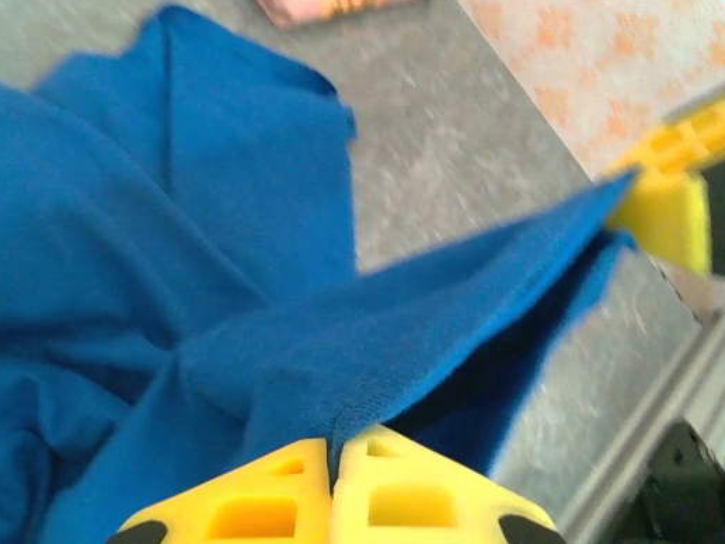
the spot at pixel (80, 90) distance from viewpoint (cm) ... 32.3
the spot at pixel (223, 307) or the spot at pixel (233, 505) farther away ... spot at pixel (223, 307)
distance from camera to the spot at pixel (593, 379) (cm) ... 49.6
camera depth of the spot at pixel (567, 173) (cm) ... 61.3
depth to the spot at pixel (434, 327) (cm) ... 10.8
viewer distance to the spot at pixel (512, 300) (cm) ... 11.6
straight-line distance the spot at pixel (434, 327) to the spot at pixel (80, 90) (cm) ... 31.0
